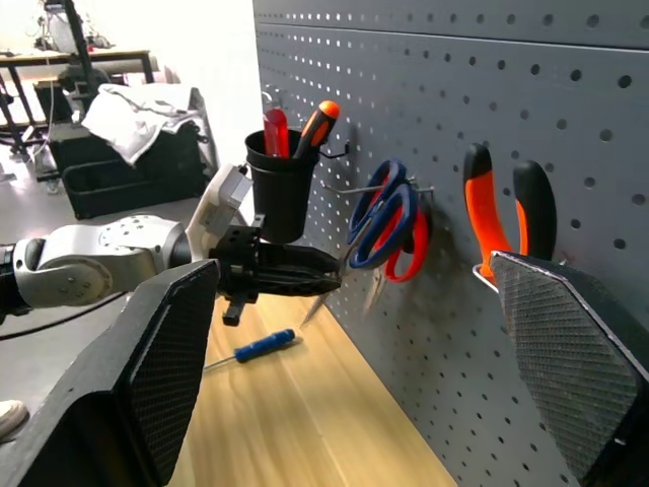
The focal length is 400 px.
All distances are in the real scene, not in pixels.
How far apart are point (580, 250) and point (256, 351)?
1.369ft

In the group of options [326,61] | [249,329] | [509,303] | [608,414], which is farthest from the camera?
[249,329]

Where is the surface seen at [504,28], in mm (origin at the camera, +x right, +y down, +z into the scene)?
(107, -123, 227)

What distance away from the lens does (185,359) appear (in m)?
0.079

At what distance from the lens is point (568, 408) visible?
75mm

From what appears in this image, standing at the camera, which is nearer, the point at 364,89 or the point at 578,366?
the point at 578,366

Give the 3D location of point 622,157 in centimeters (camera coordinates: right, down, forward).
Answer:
(14.4, -4.0, 18.6)

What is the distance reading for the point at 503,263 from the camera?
0.325ft

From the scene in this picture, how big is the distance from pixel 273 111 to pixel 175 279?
1.155 ft

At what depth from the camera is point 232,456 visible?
0.415 meters

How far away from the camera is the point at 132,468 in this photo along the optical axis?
64mm

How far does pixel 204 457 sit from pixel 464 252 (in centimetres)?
33.7

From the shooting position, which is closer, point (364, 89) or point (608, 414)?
point (608, 414)

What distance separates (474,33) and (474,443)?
0.322m

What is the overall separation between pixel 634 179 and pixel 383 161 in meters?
0.201

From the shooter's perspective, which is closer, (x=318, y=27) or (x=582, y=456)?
(x=582, y=456)

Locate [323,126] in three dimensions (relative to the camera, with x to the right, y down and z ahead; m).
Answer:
(0.007, -0.119, 0.409)

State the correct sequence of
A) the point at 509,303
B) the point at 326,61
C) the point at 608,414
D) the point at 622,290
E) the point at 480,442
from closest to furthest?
the point at 608,414, the point at 509,303, the point at 622,290, the point at 480,442, the point at 326,61

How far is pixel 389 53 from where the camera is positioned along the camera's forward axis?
1.065 feet

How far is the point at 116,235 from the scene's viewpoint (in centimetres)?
37.2

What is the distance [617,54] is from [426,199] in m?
0.160

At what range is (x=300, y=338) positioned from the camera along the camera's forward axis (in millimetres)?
565

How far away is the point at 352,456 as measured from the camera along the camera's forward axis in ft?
1.347
